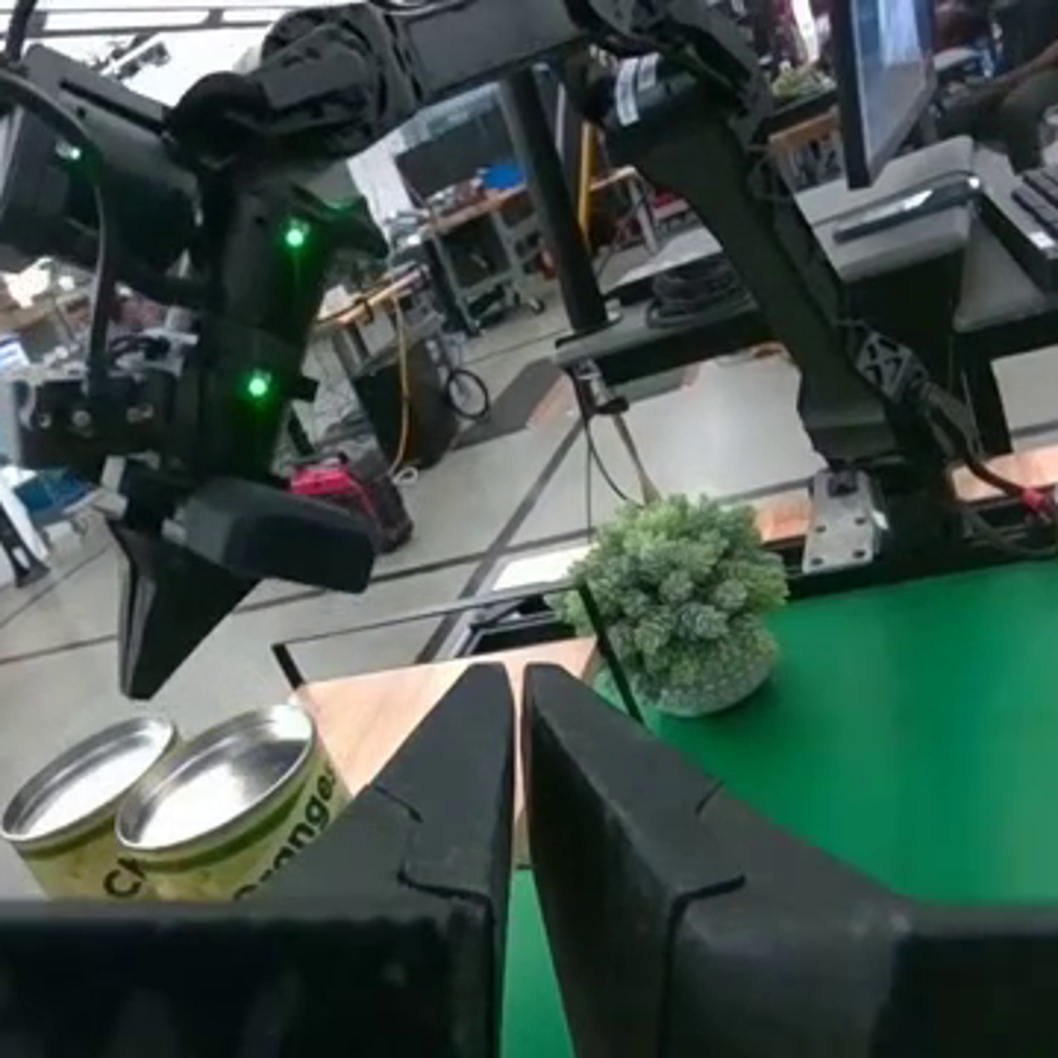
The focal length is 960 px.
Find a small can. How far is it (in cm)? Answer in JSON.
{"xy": [227, 809], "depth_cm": 27.6}
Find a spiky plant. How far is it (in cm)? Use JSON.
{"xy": [677, 571], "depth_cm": 58.8}
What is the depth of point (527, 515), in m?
3.692
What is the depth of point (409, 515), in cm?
429.6
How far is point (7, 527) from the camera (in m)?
5.806
